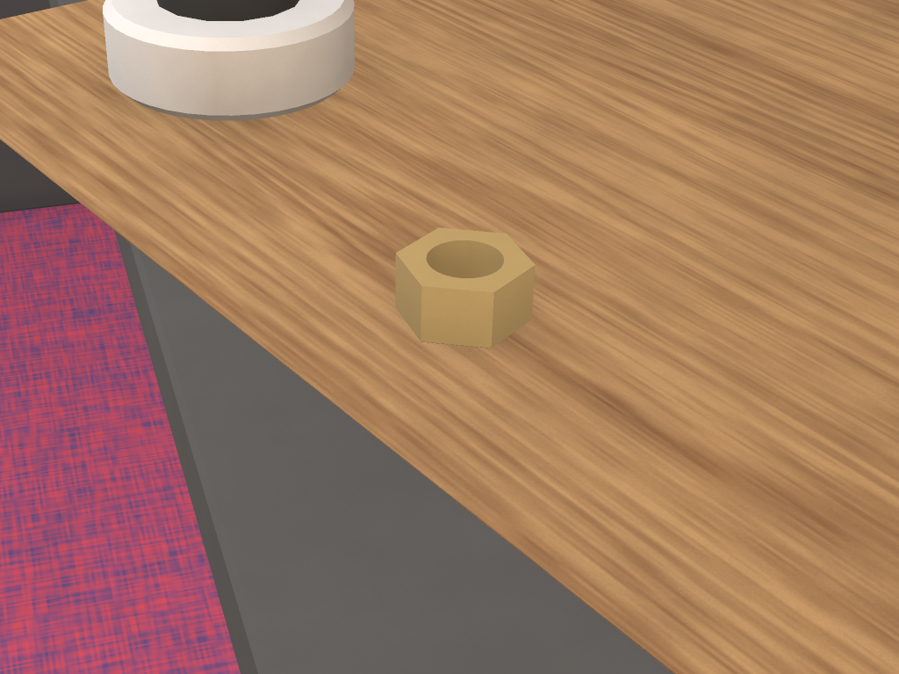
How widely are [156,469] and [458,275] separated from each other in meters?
1.140

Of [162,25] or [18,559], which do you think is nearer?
[162,25]

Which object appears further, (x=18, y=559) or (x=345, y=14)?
(x=18, y=559)

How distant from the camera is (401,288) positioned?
1.627ft

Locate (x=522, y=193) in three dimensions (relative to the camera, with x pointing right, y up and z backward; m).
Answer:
(0.027, 0.053, -0.578)

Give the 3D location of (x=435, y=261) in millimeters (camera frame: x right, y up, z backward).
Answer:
(-5, 24, -502)

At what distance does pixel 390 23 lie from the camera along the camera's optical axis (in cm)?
72.2

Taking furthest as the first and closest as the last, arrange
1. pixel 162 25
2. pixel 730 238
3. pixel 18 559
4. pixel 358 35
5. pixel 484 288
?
pixel 18 559 > pixel 358 35 > pixel 162 25 > pixel 730 238 > pixel 484 288

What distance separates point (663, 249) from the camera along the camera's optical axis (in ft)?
1.784

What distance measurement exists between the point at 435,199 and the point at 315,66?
94 millimetres

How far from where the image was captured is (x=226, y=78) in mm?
612

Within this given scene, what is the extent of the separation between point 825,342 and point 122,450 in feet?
4.019

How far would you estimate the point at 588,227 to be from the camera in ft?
1.825

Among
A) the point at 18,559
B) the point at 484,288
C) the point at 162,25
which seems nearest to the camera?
the point at 484,288

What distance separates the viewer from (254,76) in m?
0.614

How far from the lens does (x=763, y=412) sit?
461 mm

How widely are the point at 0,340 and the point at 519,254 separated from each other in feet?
4.621

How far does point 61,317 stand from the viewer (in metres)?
1.844

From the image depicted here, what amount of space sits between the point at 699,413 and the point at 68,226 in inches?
66.26

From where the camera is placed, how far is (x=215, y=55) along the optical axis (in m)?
0.607

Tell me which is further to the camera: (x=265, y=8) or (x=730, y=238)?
(x=265, y=8)

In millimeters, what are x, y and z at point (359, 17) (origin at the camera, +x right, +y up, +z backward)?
(-42, 149, -727)

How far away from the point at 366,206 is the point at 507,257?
8.9cm
